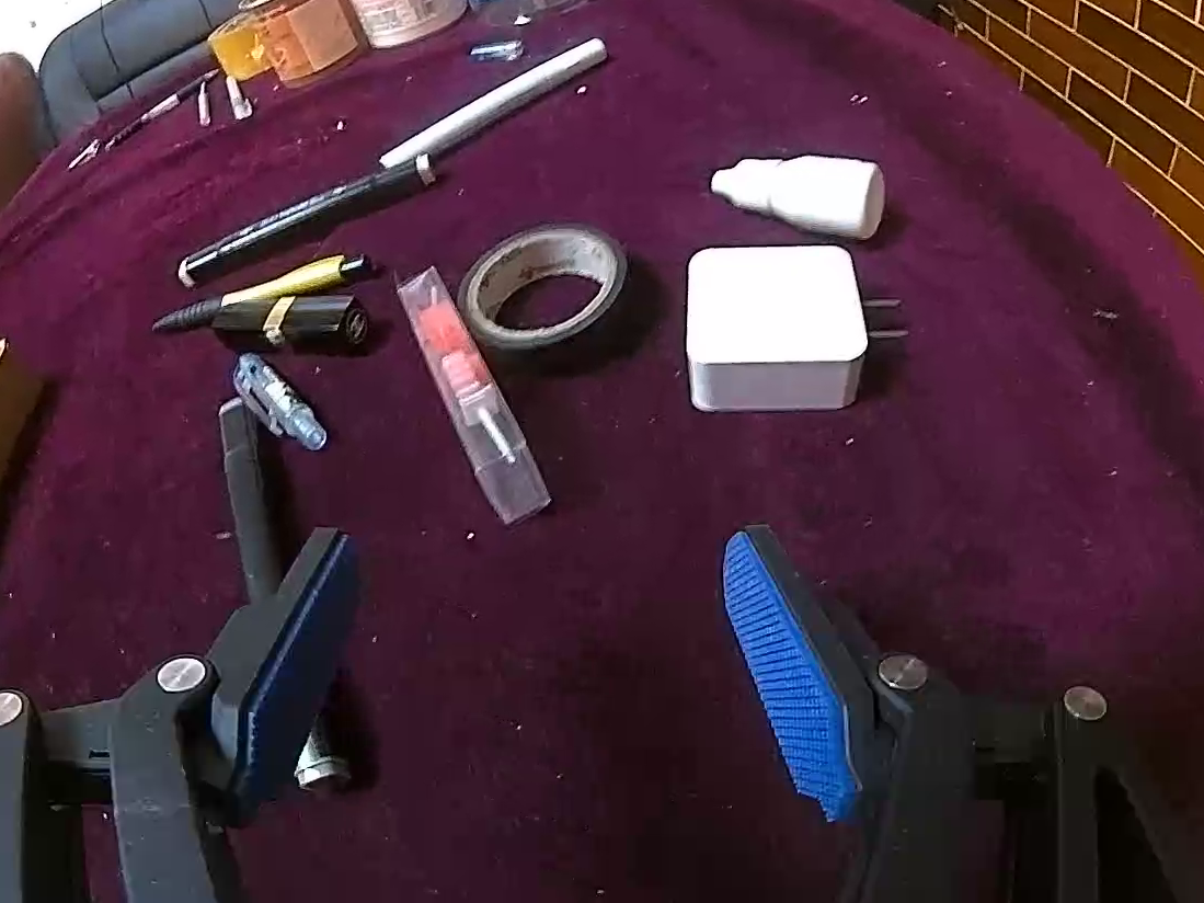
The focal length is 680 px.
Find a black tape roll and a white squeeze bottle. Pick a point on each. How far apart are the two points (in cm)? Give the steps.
Black tape roll: at (540, 253), depth ≈ 24.2 cm
White squeeze bottle: at (814, 194), depth ≈ 21.3 cm
Offset across the image ≈ 9.6 cm
Depth offset = 24.2 - 21.3 = 2.9 cm
Straight-line distance = √(offset across the image² + depth offset²) = √(9.6² + 2.9²) = 10.0 cm
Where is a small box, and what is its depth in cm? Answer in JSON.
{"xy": [778, 322], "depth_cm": 17.8}
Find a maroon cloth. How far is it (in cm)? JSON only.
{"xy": [583, 861], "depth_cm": 12.1}
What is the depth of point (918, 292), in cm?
19.7
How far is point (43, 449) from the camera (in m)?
0.28
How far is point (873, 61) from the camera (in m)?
0.27
